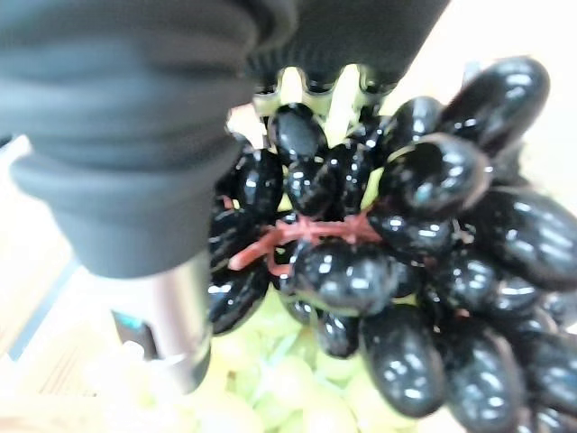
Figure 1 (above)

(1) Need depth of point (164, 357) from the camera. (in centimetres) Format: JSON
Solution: {"value_cm": 7}
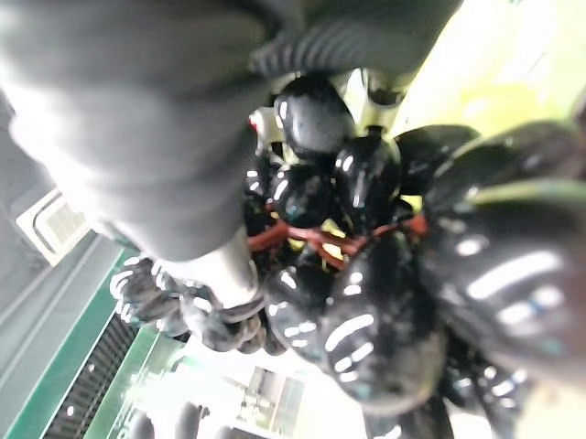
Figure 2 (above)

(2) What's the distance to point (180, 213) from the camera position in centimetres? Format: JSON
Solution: {"value_cm": 6}
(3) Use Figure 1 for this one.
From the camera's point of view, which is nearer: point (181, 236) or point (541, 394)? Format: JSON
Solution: {"value": "point (181, 236)"}
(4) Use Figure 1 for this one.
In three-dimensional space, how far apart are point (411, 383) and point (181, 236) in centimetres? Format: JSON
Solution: {"value_cm": 8}
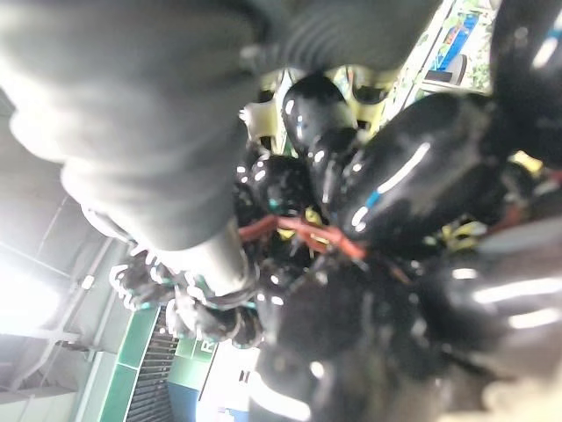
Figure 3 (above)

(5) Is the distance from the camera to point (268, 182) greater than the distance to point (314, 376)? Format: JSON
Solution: {"value": true}
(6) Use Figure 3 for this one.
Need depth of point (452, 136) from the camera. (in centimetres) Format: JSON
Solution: {"value_cm": 6}
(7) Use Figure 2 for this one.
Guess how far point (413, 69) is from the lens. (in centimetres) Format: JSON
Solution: {"value_cm": 7}
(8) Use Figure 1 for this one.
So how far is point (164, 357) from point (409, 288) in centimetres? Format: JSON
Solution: {"value_cm": 8}
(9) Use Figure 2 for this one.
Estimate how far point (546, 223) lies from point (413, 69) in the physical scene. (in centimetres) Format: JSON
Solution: {"value_cm": 4}
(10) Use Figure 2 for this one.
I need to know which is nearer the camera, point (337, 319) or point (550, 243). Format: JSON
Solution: {"value": "point (550, 243)"}
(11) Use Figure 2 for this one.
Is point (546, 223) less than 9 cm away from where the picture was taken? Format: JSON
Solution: {"value": true}
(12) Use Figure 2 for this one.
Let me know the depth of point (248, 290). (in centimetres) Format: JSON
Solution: {"value_cm": 9}
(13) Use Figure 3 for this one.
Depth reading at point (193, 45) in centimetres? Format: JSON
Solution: {"value_cm": 4}
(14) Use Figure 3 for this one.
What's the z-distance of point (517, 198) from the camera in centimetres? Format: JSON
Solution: {"value_cm": 7}
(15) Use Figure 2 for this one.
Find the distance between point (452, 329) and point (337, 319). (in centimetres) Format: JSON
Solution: {"value_cm": 2}
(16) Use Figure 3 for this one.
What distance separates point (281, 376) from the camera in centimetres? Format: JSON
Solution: {"value_cm": 6}
